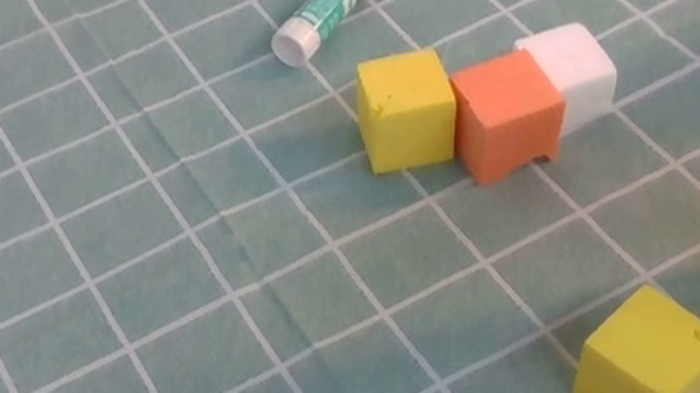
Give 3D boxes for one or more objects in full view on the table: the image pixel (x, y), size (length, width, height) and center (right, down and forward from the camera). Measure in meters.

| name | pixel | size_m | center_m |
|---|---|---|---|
| orange cube | [511, 114] | [0.039, 0.035, 0.036] | [0.061, -0.029, 0.486] |
| yellow cube | [406, 108] | [0.038, 0.034, 0.036] | [0.021, -0.032, 0.491] |
| white cube | [570, 56] | [0.034, 0.029, 0.030] | [0.092, -0.048, 0.506] |

